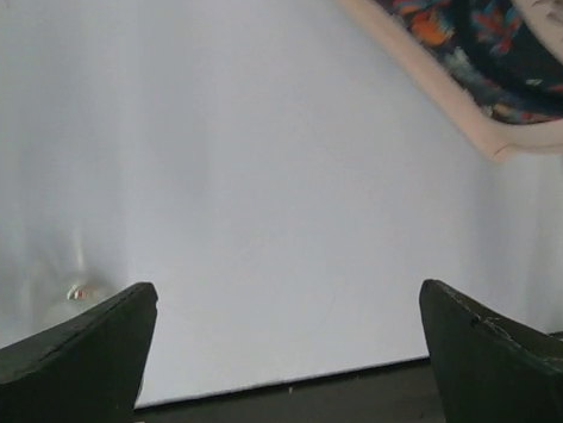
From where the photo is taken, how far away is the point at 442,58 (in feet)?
1.289

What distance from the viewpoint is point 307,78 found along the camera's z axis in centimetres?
39.9

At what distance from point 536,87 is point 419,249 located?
194 millimetres

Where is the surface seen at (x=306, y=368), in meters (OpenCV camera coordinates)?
(0.024, 0.151, 0.439)

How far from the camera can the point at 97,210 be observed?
13.71 inches

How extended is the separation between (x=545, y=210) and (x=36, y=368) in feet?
1.898

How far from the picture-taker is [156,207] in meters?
0.365

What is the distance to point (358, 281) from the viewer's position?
44.9 centimetres

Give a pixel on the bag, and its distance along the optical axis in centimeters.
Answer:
(431, 31), 35.7 centimeters

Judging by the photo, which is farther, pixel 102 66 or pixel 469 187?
pixel 469 187

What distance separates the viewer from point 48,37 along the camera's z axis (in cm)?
32.2

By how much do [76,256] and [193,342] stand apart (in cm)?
11.8

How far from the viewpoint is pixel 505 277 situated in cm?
52.6

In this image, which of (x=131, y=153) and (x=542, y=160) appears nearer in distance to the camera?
(x=131, y=153)

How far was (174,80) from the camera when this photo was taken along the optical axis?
0.357m

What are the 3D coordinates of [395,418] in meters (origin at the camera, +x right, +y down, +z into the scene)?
(0.123, 0.224, 0.488)

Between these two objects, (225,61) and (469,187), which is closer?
(225,61)
